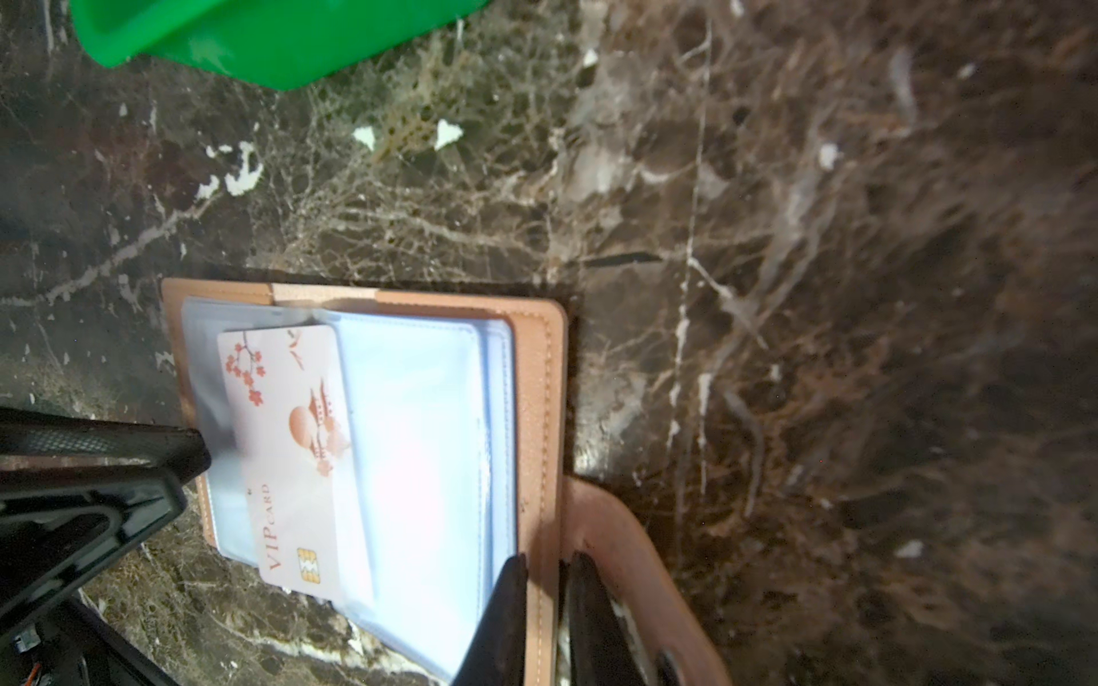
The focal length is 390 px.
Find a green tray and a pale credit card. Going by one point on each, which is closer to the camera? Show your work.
Green tray: at (276, 44), depth: about 8.8 cm
Pale credit card: at (279, 365), depth: about 12.1 cm
Depths: 8.8 < 12.1
Closer: green tray
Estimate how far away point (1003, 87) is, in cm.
5.8
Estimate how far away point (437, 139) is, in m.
0.098
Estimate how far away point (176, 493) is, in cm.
11.6
